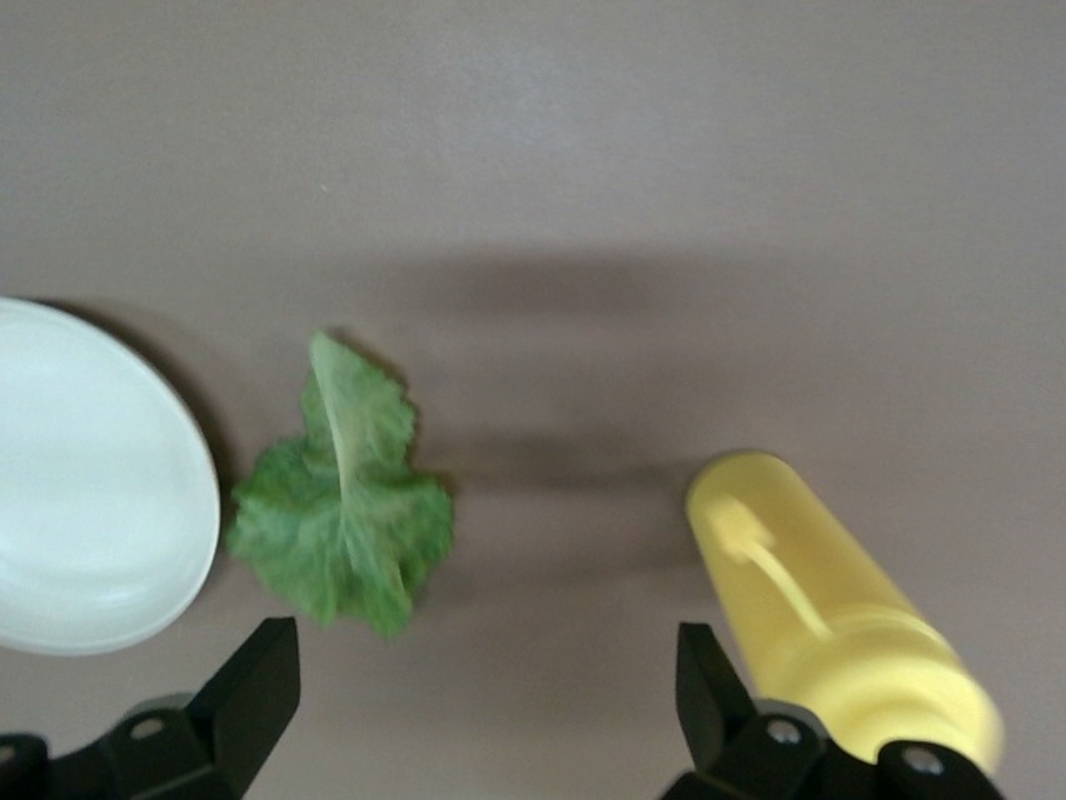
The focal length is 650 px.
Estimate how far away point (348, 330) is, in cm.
33.0
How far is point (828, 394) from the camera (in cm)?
33.4
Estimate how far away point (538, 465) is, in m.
0.350
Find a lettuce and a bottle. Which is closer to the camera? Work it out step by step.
Lettuce: at (342, 502), depth ≈ 33.6 cm
Bottle: at (833, 619), depth ≈ 21.1 cm
Compare the depths: 21.1 < 33.6
Closer to the camera: bottle
